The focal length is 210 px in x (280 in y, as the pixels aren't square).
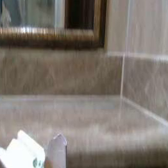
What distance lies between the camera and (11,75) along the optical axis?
0.712m

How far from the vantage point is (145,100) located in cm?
66.5

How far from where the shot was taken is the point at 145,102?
665mm

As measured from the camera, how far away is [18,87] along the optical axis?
0.721 metres

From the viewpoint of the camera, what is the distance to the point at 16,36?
0.697 metres

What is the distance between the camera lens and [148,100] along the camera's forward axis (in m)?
0.647

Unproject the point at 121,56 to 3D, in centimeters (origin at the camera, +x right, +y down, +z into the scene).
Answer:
(13.5, -7.3, 81.8)

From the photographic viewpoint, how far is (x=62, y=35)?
0.726 meters

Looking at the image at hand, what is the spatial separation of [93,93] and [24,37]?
11.71 inches

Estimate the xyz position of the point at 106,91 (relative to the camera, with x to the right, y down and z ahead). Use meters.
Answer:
(0.081, 0.023, 0.814)

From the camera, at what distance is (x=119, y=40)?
2.695ft

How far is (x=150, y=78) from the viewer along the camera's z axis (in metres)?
0.645

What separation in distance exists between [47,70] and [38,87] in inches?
2.22

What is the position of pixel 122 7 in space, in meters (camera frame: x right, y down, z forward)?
(0.134, -0.206, 0.814)

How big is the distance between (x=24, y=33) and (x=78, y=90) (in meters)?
0.246

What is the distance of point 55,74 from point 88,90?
131 mm
